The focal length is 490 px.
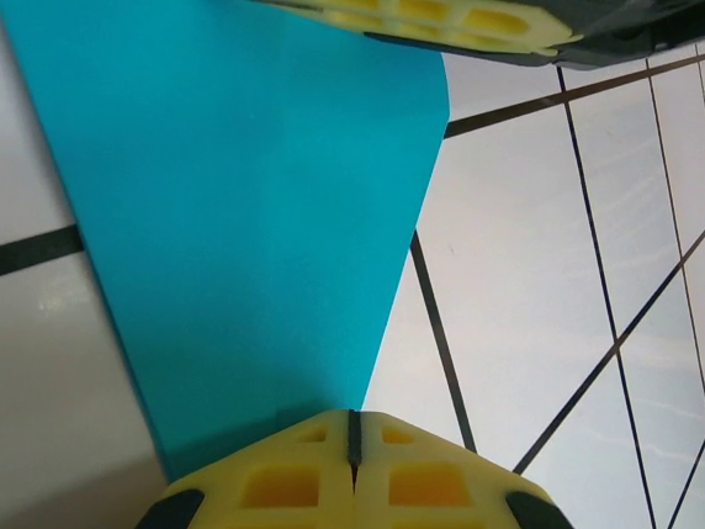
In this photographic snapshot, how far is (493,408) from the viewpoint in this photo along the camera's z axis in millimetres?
138

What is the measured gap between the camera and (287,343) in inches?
3.70

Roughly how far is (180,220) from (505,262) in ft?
0.326

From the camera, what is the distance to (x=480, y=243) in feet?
0.452

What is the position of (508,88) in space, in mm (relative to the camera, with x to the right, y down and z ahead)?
(49, -55, 152)

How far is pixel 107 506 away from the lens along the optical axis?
72mm

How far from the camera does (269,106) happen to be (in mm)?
93

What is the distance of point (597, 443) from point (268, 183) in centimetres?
16.1

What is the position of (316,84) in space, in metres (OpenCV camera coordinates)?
(-0.008, -0.037, 0.101)

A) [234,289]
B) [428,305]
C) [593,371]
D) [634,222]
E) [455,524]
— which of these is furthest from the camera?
[634,222]

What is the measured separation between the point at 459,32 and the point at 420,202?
0.046 m

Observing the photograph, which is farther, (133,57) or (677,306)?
(677,306)

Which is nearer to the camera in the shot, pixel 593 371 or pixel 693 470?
pixel 593 371

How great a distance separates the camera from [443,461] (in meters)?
0.072

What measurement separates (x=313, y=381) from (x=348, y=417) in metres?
0.013

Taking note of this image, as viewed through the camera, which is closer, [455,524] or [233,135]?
[455,524]

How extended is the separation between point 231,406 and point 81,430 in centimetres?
2.4

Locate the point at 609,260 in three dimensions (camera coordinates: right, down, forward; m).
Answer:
(0.104, -0.002, 0.197)

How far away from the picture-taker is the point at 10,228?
65 millimetres

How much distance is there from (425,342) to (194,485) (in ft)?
0.224

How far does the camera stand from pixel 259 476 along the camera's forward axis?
7.1 centimetres

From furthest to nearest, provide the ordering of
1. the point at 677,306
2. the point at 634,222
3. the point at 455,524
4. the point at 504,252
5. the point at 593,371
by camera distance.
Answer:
the point at 677,306
the point at 634,222
the point at 593,371
the point at 504,252
the point at 455,524

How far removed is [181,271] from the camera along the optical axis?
8.1cm
